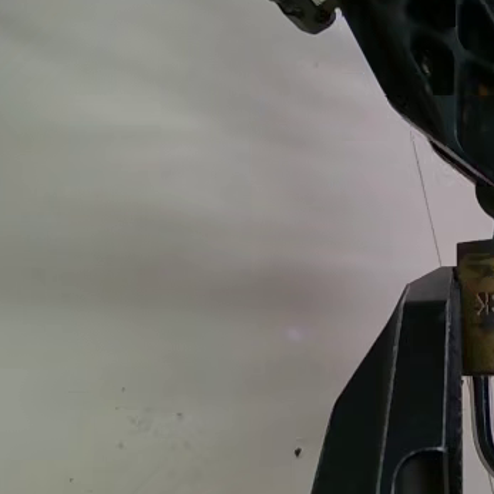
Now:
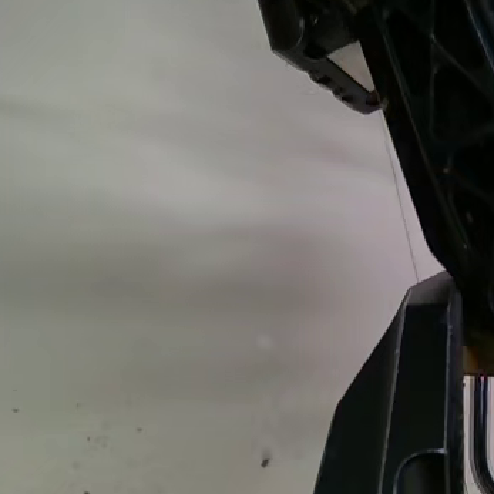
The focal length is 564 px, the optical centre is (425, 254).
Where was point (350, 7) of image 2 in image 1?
moved
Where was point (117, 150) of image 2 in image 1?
[152, 153]
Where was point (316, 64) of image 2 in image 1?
moved
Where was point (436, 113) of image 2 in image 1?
moved
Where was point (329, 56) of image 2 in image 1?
moved
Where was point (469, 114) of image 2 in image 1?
moved
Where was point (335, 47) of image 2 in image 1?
moved
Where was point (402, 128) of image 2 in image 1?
moved
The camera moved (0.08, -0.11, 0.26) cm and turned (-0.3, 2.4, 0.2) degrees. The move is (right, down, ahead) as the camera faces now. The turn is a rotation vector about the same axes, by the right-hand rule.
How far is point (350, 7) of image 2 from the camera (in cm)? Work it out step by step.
Match in image 1: it moved, so can't triangulate
Depth ≈ 9.7 cm
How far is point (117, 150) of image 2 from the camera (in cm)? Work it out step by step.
Match in image 1: (152, 153)
Lens distortion: small
With the camera's turn undone = (152, 153) rotated by (0.3, -2.4, -0.2) degrees = (122, 149)
Parallax in x = 122 − 117 = 5 px, too small to triangulate
Depth ≈ 23.6 cm
